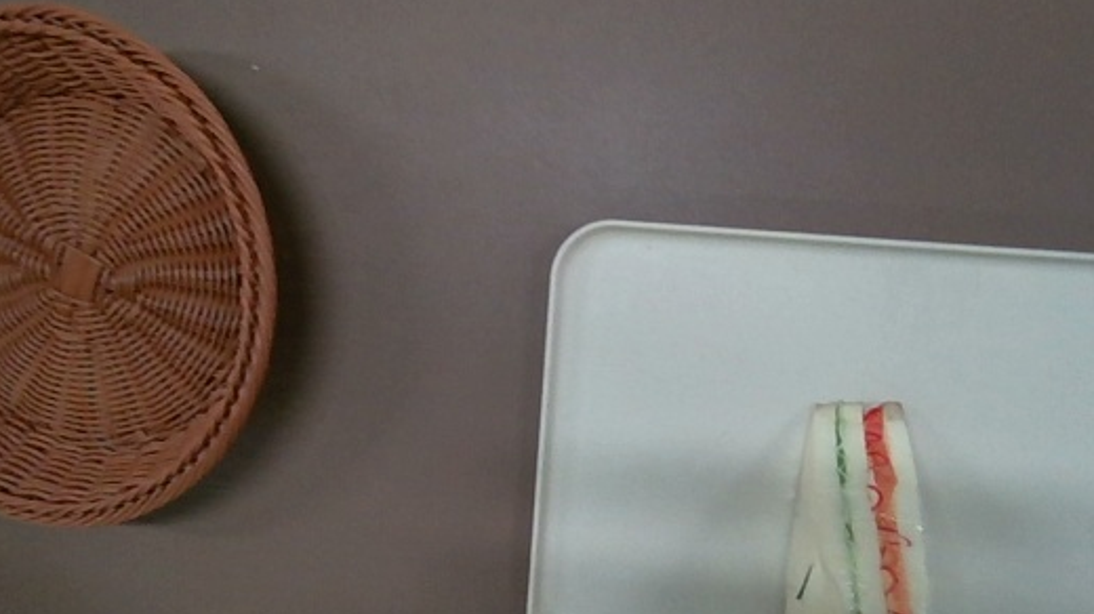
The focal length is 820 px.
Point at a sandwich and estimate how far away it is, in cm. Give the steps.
Pixel: (857, 539)
Edges: (789, 536), (922, 536)
Apparent size = 922 - 789 = 133 px
True size ≈ 6.8 cm
Distance from the camera = focal length × true size / apparent size = 820 × 6.8 / 133 = 41.9 cm
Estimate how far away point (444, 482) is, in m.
0.500
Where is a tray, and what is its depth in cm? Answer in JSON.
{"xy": [686, 413], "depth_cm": 47.0}
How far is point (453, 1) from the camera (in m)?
0.457
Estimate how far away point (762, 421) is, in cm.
46.5
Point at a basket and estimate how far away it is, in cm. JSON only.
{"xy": [68, 265], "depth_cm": 49.7}
